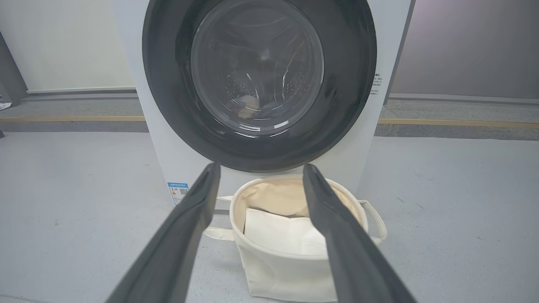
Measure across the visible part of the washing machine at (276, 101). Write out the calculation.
Real span ≈ 58.5 cm
Edge pixels: (140, 101), (383, 101)
Apparent span = 383 − 140 = 243 px
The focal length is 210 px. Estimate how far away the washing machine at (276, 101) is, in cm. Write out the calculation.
Distance from the camera = focal length × real span / apparent span = 210 × 58.5 / 243 = 50.6 cm
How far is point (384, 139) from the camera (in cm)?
112.0
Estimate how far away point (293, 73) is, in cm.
48.1
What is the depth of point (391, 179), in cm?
86.9
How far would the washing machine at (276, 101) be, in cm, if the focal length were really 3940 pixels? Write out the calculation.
Distance from the camera = focal length × real span / apparent span = 3940 × 58.5 / 243 = 948.5 cm
